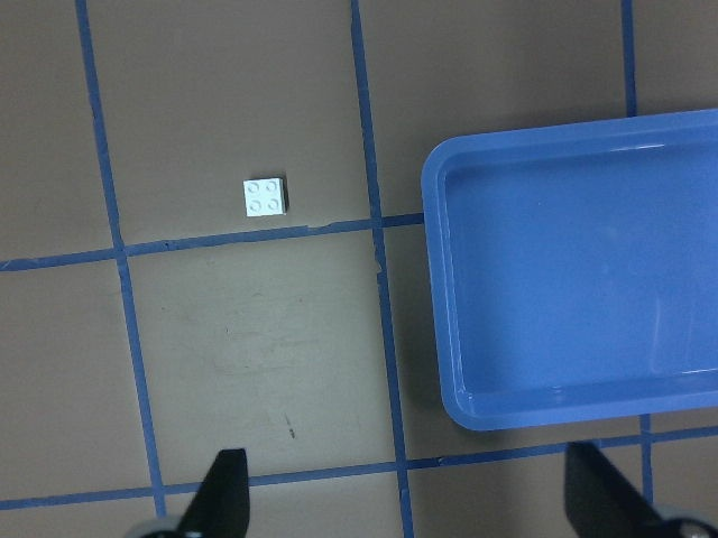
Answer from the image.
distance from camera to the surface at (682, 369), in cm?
49.9 centimetres
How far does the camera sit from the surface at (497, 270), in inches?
19.2 inches
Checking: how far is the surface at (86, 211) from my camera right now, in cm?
48.0 centimetres
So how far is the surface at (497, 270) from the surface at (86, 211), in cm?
38.5 centimetres
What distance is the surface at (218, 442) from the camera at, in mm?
507 millimetres
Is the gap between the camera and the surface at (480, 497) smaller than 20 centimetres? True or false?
false
